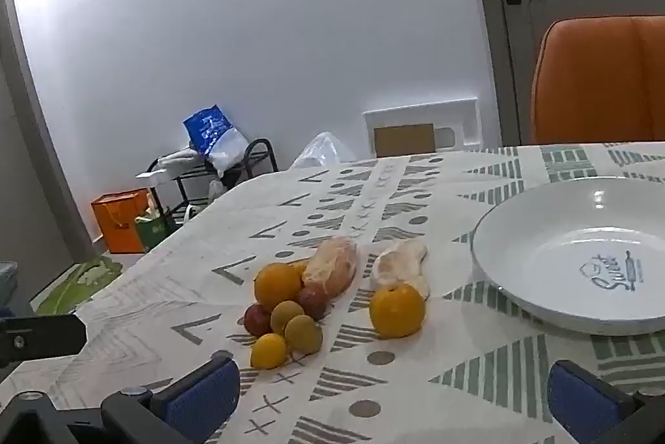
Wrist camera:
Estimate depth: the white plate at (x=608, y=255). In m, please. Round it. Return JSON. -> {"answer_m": 0.35}
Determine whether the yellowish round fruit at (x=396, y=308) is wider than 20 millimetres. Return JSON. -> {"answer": true}
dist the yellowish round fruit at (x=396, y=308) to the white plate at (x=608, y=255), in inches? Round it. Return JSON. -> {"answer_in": 7}
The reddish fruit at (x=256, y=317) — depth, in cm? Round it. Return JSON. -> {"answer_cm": 35}
